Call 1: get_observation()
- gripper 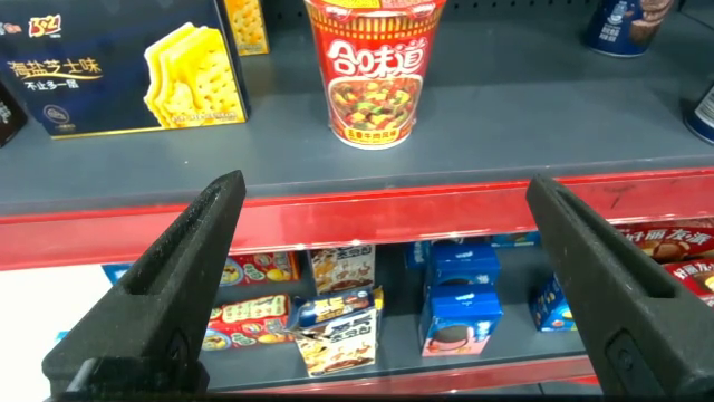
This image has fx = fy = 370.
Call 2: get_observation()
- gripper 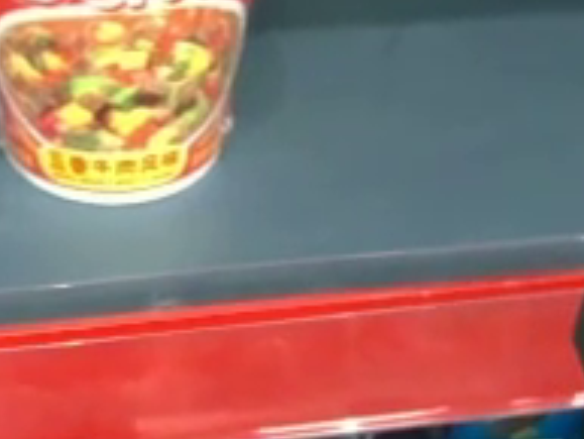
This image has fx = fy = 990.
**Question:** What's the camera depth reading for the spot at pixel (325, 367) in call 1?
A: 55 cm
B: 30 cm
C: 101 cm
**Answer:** A

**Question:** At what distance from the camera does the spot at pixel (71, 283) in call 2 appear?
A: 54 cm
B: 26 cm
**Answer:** B

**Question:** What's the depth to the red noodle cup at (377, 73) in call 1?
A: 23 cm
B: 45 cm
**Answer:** A

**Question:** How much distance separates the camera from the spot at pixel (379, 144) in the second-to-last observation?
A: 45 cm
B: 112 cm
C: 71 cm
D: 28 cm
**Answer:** D

